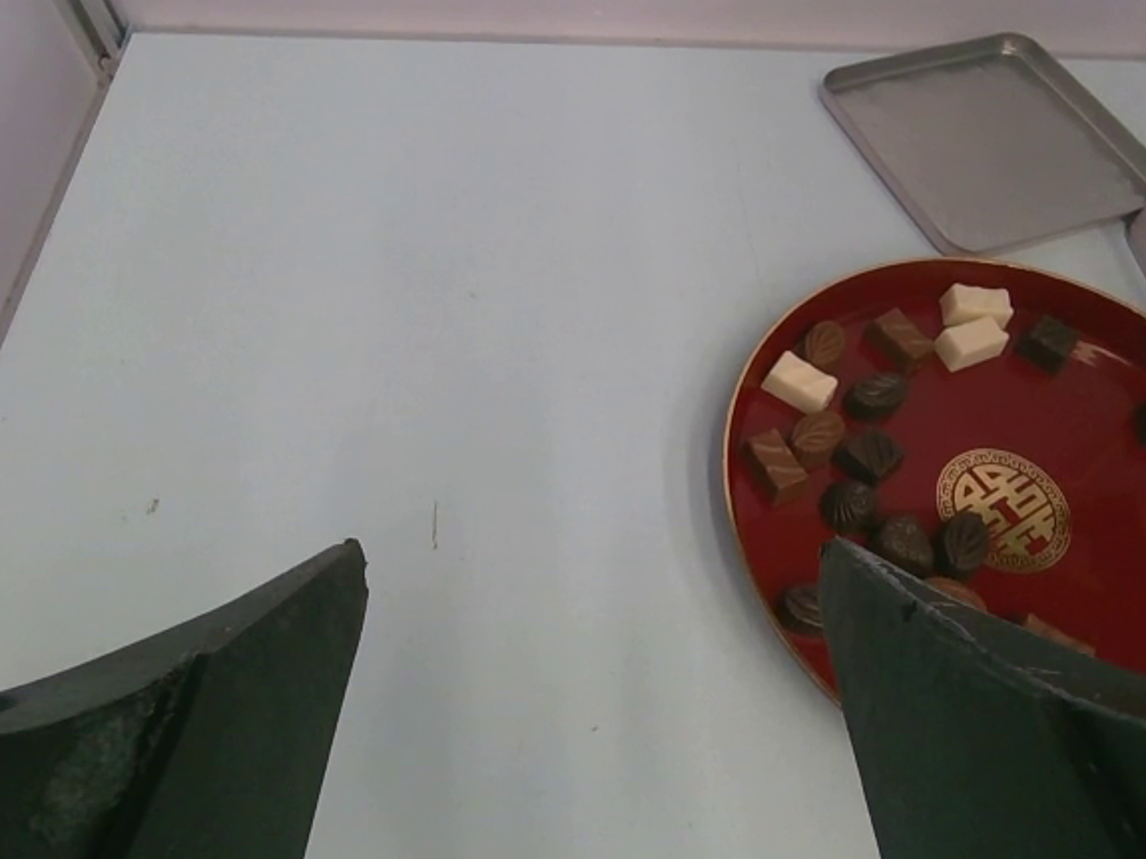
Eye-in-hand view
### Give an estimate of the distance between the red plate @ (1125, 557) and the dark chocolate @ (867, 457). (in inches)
5.5 inches

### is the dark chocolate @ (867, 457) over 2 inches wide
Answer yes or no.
No

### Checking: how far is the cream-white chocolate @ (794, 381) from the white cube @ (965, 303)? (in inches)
4.7 inches

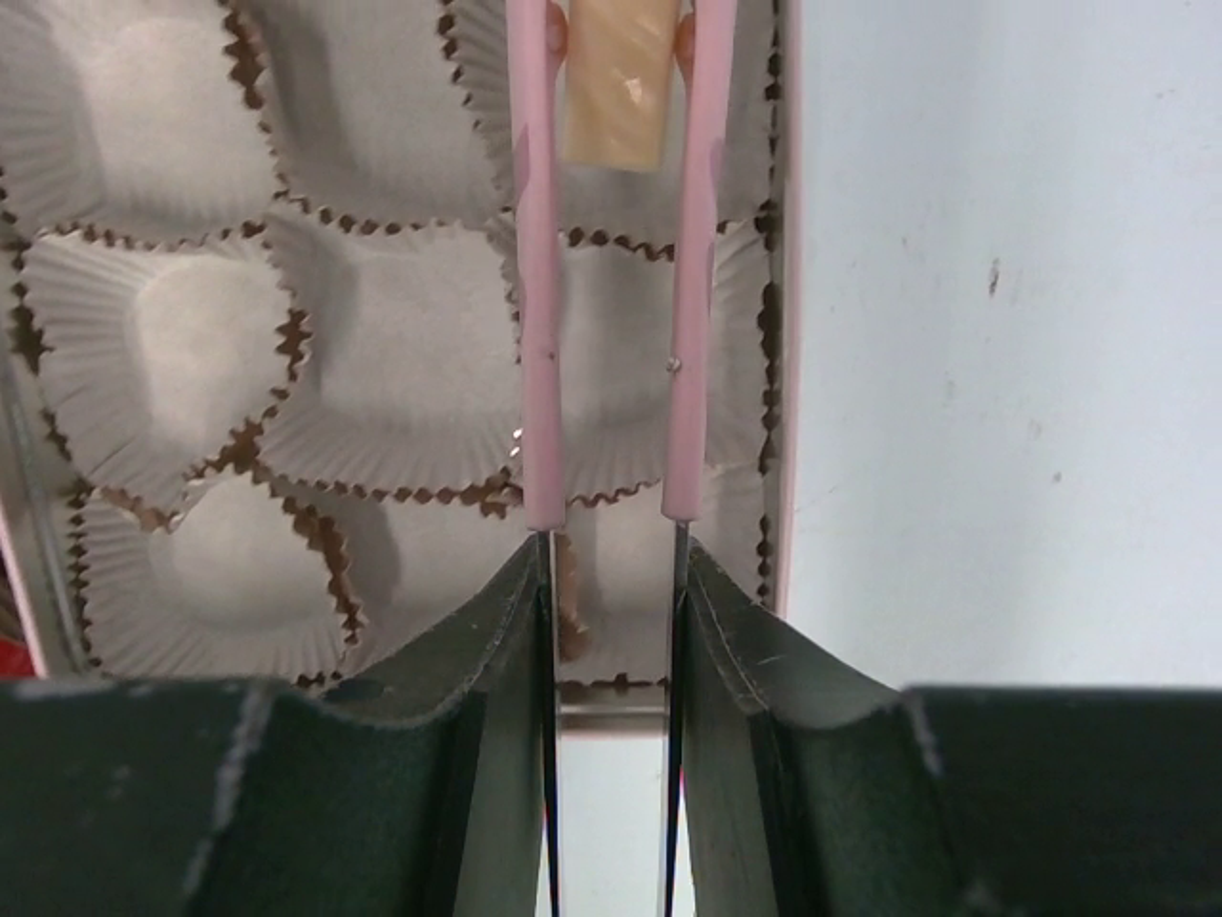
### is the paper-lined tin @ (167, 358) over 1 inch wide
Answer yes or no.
Yes

